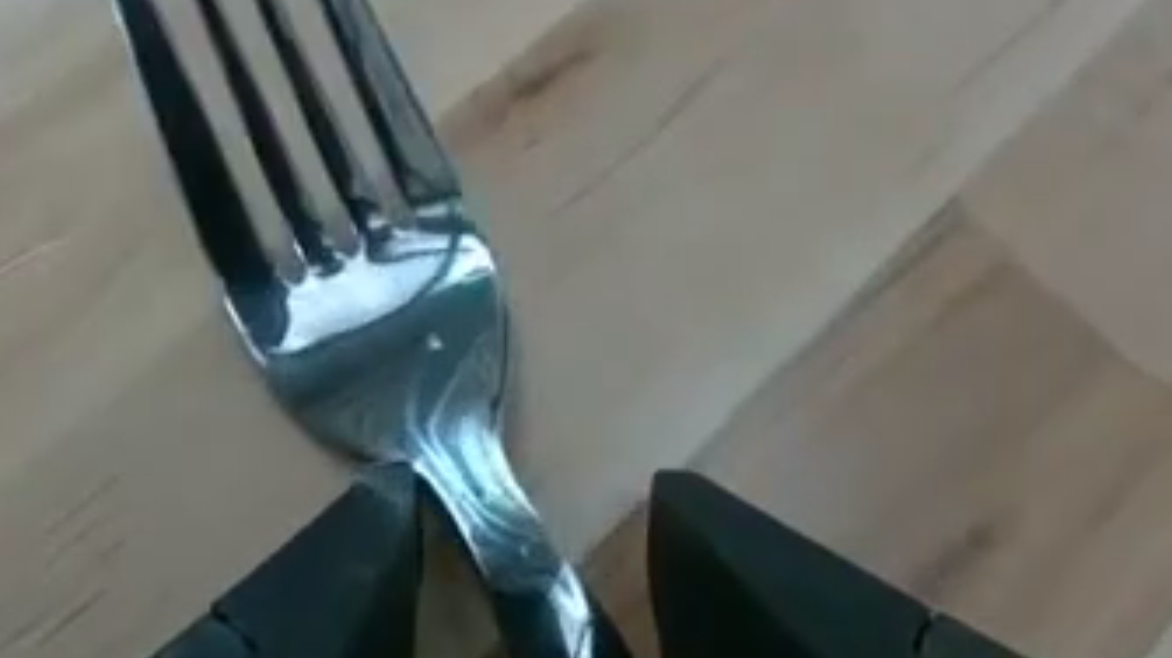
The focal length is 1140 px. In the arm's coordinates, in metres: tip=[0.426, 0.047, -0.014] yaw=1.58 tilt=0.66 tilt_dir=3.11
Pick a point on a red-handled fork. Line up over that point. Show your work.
Red-handled fork: pixel (362, 288)
Going straight down, the gripper lands at: (545, 525)
Offset right in the picture ≈ -0.018 m
Offset up in the picture ≈ 0.022 m
Picture right, in the arm's axes = (cos(yaw), sin(yaw)) = (cos(1.58), sin(1.58)) = (-0.009, 1.000)
Picture up, in the arm's axes = (-sin(yaw), cos(yaw)) = (-1.000, -0.009)
Move = offset right × picture right + offset up × picture up = -0.018 × (-0.009, 1.000) + 0.022 × (-1.000, -0.009) = (-0.022, -0.018) m
Target = tip + move = (0.426, 0.047) + (-0.022, -0.018) = (0.404, 0.029) m
Length of the move = √((-0.022)² + (-0.018)²) = 0.028 m
Lined up to begin with (within 0.02 m)? 0.028 ≥ 0.02, so no
